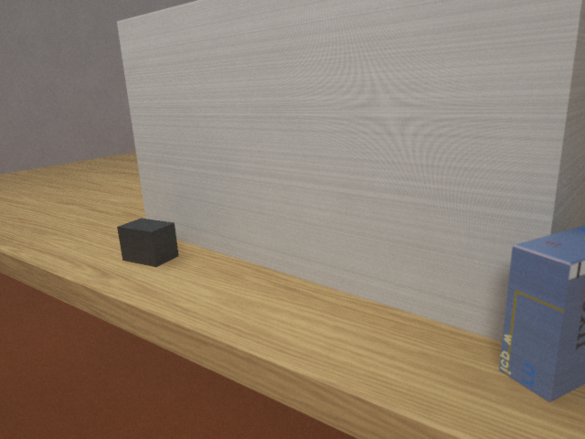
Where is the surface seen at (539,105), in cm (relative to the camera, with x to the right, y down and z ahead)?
(12.2, -5.6, 21.5)

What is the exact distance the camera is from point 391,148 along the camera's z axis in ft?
0.90

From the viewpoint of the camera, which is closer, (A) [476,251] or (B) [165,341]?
(A) [476,251]

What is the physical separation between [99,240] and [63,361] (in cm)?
140.4

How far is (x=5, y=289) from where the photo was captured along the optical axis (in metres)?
2.25

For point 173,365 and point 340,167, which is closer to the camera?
point 340,167

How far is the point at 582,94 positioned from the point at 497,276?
0.354ft

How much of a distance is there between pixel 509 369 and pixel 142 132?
393 mm

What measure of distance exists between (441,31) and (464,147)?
0.06 metres

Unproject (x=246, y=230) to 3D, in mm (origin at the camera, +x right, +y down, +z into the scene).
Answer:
(-41, 9, 385)

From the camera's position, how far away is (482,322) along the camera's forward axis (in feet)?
0.86

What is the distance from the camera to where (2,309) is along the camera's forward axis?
2.04 m

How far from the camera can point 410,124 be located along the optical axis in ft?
0.86

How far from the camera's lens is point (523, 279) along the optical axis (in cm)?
20.8

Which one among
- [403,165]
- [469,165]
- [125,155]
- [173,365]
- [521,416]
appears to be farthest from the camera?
[173,365]

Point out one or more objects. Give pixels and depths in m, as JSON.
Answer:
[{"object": "block", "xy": [148, 241], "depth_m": 0.386}]

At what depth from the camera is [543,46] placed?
0.682 feet

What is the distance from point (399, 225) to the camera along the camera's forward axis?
0.28 metres
